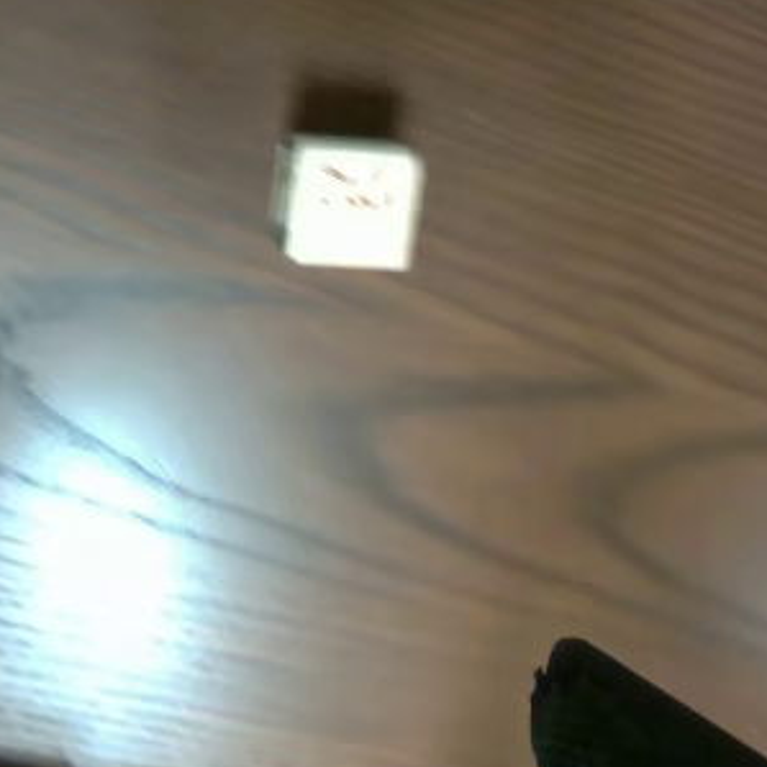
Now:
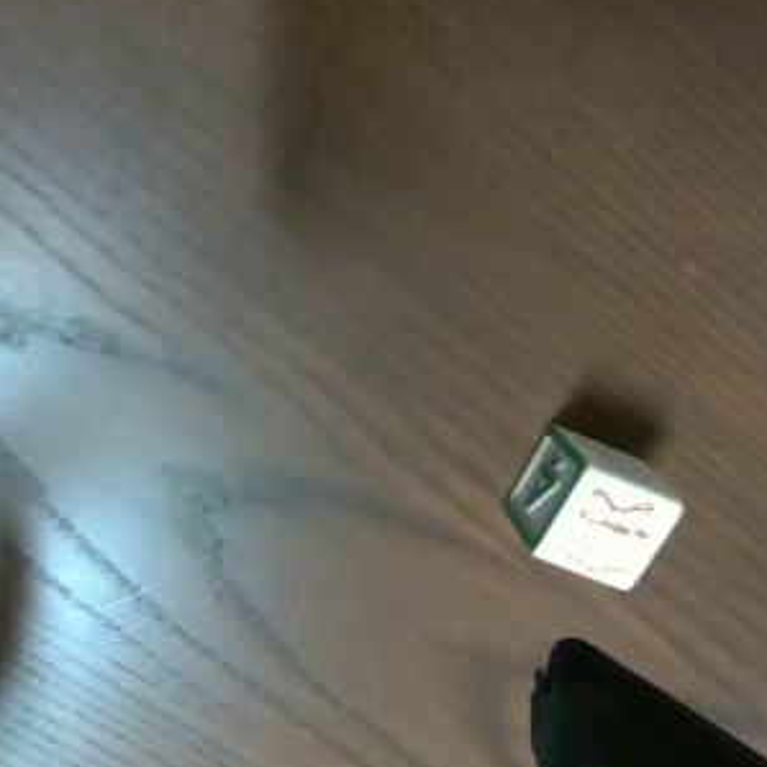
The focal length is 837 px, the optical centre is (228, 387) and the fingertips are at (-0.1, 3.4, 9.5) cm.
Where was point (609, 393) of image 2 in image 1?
[330, 83]
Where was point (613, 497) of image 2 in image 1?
[343, 171]
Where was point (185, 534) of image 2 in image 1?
out of view
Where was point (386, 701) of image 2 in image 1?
[255, 484]
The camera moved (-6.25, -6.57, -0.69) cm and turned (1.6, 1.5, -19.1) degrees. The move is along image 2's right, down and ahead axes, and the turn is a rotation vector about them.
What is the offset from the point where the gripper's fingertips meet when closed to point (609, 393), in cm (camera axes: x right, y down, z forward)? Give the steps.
Same point in image 1: (330, 83)
Lens distortion: small
Without the rotation = (330, 83) rotated by (-1.6, -1.5, 19.1) degrees = (396, 156)
Parallax in y = 156 − 393 = -237 px
Pixels from centre = 156 − 387 = -231 px
Depth = (focal length × move down − pixels from centre × move ahead) / parallax = (837 × (-6.57) − (-231) × (-0.69)) / (-237) = (-5499.09 − 159.39) / (-237) = -5658.48 / (-237) = 23.9 cm
Right of the camera = (x − centre x) × depth / focal length = (609 − 228) × 23.9 / 837 = 10.9 cm
Down from the camera = (y − centre y) × depth / focal length = (393 − 387) × 23.9 / 837 = 0.2 cm
Offset = (right, down, depth) − fingertips = (10.9, 0.2, 23.9) − (-0.1, 3.4, 9.5) = (11.0, -3.2, 14.4) cm
Between the fingers? no
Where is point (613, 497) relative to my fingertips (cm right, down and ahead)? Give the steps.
Same point in image 1: (343, 171)
Lens distortion: small
Without the rotation = (343, 171) rotated by (-1.6, -1.5, 19.1) degrees = (380, 241)
Parallax in y = 241 − 497 = -256 px
Pixels from centre = 241 − 387 = -146 px
Depth = (focal length × move down − pixels from centre × move ahead) / parallax = (837 × (-6.57) − (-146) × (-0.69)) / (-256) = (-5499.09 − 100.74) / (-256) = -5599.83 / (-256) = 21.9 cm
Right of the camera = (x − centre x) × depth / focal length = (613 − 228) × 21.9 / 837 = 10.1 cm
Down from the camera = (y − centre y) × depth / focal length = (497 − 387) × 21.9 / 837 = 2.9 cm
Offset = (right, down, depth) − fingertips = (10.1, 2.9, 21.9) − (-0.1, 3.4, 9.5) = (10.2, -0.5, 12.4) cm
Between the fingers? no
